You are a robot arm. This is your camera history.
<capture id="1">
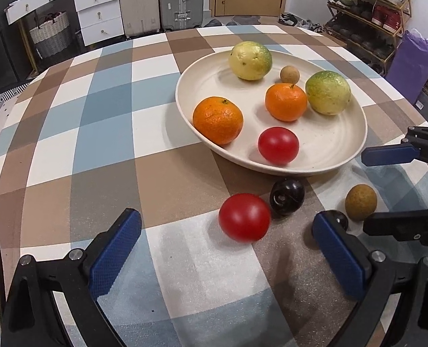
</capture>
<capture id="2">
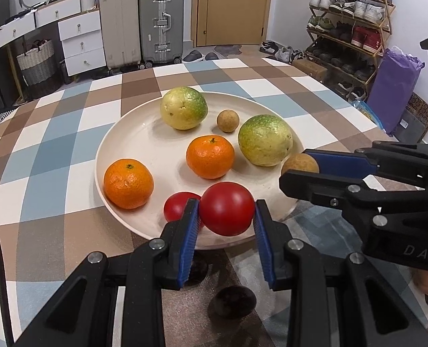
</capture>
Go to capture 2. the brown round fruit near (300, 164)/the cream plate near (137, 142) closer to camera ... brown round fruit
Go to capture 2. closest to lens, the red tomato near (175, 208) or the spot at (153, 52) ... red tomato near (175, 208)
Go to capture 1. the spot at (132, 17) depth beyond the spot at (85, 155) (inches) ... 41
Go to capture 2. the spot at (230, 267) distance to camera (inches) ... 6
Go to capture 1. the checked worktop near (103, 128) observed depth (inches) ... 8
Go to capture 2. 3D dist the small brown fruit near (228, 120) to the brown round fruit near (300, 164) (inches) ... 5
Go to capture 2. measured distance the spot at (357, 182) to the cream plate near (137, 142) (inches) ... 9
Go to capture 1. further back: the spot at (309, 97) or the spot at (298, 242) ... spot at (309, 97)
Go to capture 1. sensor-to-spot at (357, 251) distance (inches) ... 3
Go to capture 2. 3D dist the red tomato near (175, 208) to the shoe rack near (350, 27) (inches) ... 74
